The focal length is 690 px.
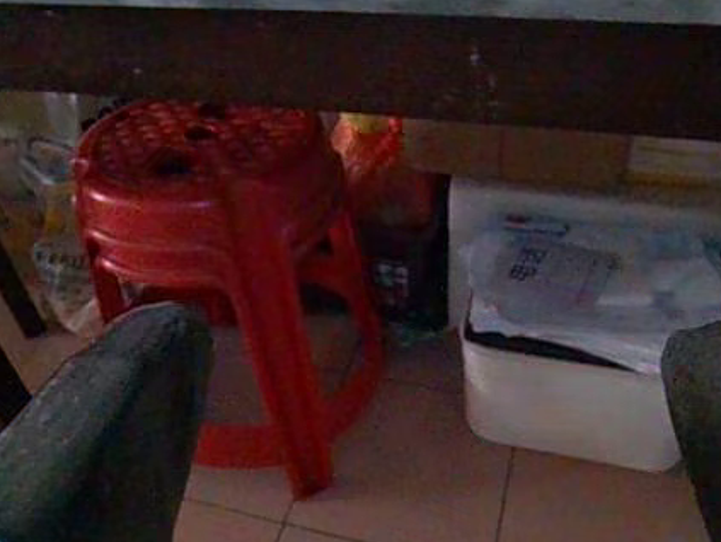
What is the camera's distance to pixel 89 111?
115.7 cm

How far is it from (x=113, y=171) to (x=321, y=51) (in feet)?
1.301

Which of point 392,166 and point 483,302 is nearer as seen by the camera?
point 483,302

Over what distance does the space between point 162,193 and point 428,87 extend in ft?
1.223

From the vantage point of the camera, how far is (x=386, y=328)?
1.185 m

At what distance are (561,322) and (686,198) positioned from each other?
26.8 cm

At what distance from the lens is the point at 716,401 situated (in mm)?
85

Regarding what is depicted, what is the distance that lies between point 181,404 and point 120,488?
0.019 m

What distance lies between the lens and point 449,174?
101.7cm

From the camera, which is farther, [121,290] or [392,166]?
[392,166]

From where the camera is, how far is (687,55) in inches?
14.68

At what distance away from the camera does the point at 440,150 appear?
0.998 meters

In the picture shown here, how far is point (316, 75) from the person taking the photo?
18.03 inches

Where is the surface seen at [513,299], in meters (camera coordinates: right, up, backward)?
(0.188, -0.035, -0.846)

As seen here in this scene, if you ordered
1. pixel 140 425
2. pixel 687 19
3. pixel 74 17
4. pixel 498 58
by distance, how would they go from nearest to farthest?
pixel 140 425, pixel 687 19, pixel 498 58, pixel 74 17

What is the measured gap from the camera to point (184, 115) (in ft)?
2.772

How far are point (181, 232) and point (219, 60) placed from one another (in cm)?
28.1

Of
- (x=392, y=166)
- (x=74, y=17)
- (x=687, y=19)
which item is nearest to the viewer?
(x=687, y=19)

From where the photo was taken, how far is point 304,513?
930 mm

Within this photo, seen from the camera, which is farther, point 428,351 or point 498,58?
point 428,351

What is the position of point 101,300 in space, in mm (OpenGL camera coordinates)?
(-314, -37, -833)

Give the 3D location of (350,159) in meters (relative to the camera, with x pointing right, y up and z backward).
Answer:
(-0.016, 0.169, -1.059)

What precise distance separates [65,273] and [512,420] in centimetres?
75.4
